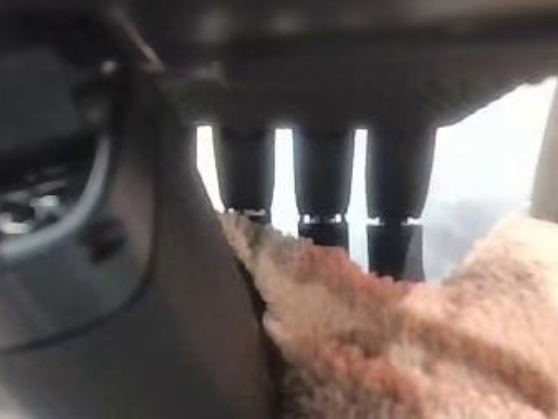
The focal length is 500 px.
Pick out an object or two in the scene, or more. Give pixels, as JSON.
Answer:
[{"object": "tan cloth", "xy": [464, 399]}]

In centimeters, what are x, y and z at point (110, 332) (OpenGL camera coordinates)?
(-1.8, -1.3, -5.3)

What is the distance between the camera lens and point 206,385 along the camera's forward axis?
6.3 centimetres

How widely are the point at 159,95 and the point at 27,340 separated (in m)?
0.030

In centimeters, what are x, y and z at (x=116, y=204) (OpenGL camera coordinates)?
(-1.6, 0.0, -4.9)

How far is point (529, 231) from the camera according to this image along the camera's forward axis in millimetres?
81

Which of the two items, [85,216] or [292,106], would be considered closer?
[85,216]

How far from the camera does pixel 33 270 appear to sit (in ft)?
0.155

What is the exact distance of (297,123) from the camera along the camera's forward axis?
0.248 ft

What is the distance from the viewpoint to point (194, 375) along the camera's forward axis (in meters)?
0.061

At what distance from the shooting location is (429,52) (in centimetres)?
5.5

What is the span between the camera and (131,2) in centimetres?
5.1

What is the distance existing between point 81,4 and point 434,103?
4.4 centimetres

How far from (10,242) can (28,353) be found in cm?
1.3

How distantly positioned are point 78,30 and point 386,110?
1.57 inches

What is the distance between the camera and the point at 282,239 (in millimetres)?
80
